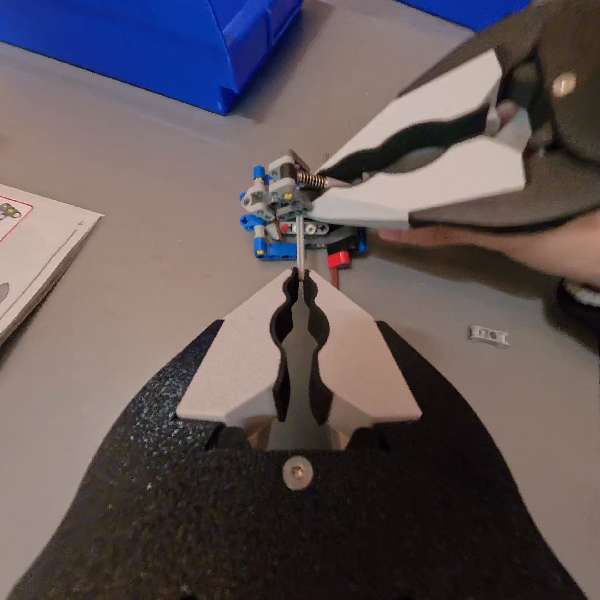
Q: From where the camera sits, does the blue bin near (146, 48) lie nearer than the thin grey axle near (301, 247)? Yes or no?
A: No
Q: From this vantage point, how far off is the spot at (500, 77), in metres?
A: 0.104
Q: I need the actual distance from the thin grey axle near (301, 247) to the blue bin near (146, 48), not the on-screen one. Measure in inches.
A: 7.5
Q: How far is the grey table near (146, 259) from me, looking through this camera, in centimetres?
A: 16.6
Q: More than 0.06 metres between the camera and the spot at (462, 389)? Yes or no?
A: Yes
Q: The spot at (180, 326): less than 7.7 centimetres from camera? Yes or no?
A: No
